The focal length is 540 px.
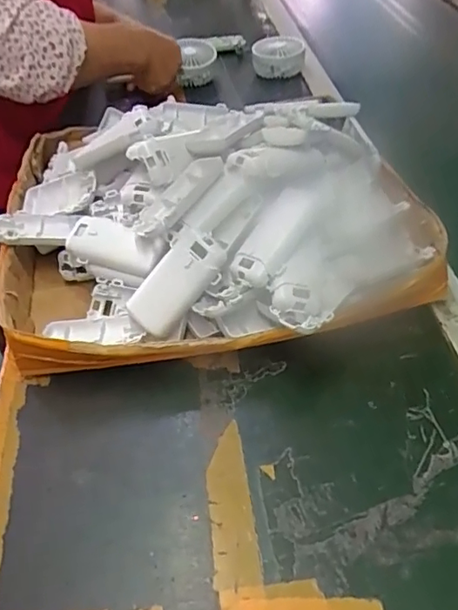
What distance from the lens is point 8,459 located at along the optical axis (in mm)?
411

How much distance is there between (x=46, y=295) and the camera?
1.766 ft

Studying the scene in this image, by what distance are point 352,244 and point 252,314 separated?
0.337 feet

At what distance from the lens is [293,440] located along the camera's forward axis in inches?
16.45

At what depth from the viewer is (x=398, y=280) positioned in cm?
45.6

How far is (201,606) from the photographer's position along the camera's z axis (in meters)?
0.34

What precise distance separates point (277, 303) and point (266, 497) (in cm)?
14.7

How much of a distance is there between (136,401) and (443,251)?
29.5 centimetres

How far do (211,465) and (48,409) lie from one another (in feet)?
0.49

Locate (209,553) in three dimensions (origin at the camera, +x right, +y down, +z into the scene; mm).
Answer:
(-13, 166, 360)

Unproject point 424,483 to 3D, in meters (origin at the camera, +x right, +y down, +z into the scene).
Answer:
(0.143, 0.130, 0.394)

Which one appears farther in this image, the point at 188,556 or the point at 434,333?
the point at 434,333

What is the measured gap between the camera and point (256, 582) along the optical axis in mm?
347

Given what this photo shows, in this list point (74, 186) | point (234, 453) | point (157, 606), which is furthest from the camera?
point (74, 186)

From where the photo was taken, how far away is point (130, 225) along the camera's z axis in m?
0.49

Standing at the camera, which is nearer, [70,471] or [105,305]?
[70,471]

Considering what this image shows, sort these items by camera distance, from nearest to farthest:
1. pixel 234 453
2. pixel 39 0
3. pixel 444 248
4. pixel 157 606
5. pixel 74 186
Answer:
1. pixel 157 606
2. pixel 234 453
3. pixel 444 248
4. pixel 74 186
5. pixel 39 0

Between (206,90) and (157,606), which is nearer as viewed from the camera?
(157,606)

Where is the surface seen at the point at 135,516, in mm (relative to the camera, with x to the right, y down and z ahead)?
(-66, 149, 379)

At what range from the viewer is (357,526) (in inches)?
14.64

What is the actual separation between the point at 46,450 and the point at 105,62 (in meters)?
0.53

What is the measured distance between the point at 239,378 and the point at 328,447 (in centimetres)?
9.5

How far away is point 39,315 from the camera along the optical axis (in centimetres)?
51.6
